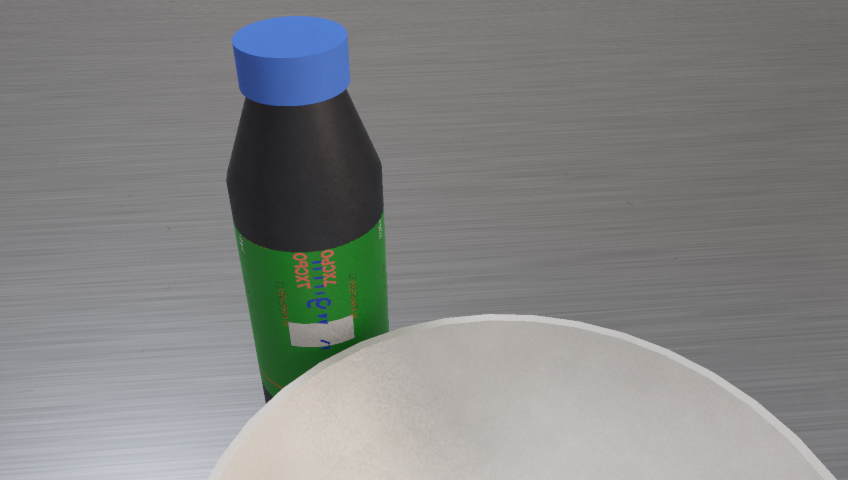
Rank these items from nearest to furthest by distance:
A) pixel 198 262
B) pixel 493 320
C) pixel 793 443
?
pixel 793 443
pixel 493 320
pixel 198 262

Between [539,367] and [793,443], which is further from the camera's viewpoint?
[539,367]

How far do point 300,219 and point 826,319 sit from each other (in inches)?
8.78

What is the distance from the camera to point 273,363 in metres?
0.25

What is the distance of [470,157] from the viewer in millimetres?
421

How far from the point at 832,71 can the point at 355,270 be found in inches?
16.60

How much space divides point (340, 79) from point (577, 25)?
42.0cm

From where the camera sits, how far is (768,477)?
0.21 metres

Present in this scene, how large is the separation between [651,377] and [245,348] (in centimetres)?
15.2

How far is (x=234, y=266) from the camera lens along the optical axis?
34.3 cm

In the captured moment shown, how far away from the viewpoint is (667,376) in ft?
0.76

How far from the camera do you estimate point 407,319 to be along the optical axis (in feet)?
1.03

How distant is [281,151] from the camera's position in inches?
8.09

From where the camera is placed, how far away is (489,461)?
0.800ft

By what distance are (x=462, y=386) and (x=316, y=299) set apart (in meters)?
0.06

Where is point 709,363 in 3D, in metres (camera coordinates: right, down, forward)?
(0.107, 0.046, 0.293)

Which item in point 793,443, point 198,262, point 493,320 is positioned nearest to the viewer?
point 793,443

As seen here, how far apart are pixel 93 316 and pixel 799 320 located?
28.5cm

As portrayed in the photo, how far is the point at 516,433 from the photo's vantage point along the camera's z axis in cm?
24.6

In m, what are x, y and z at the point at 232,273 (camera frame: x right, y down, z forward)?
(-0.083, 0.015, 0.339)

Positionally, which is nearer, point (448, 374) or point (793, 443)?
point (793, 443)

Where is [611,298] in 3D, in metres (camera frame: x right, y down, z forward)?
(0.078, 0.024, 0.324)
